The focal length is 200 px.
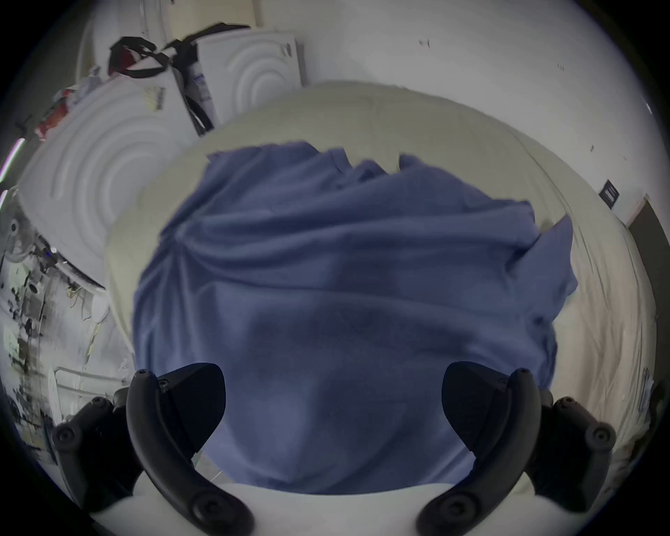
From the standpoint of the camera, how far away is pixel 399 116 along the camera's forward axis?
0.30 m

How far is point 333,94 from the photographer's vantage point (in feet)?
1.29

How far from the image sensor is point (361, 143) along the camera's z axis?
9.39 inches

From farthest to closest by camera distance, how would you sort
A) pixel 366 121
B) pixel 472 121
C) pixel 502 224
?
1. pixel 472 121
2. pixel 366 121
3. pixel 502 224

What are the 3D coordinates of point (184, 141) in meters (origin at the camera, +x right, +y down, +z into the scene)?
(-0.505, -0.425, 0.445)

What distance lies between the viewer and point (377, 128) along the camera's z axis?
0.871 feet

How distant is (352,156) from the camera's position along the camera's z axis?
0.725ft

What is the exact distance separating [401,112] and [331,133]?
0.20 metres

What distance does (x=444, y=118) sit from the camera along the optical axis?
31.8 cm

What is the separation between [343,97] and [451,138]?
29.4 centimetres

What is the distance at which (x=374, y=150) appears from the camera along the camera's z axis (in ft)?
0.75

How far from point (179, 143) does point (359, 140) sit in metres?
0.64

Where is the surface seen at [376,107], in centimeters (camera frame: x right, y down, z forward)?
(8.9, -34.8, 32.9)

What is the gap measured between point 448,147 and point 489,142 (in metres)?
0.16

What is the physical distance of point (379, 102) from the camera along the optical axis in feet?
1.16

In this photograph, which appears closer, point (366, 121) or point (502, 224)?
point (502, 224)

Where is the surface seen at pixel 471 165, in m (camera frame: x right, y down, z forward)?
(0.198, -0.149, 0.218)

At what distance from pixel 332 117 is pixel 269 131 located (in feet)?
0.39

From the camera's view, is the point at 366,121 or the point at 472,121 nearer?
the point at 366,121

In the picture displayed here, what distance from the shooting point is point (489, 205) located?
0.14m

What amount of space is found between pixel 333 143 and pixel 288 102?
29.9 centimetres

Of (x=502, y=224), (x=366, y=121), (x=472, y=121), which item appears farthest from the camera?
(x=472, y=121)
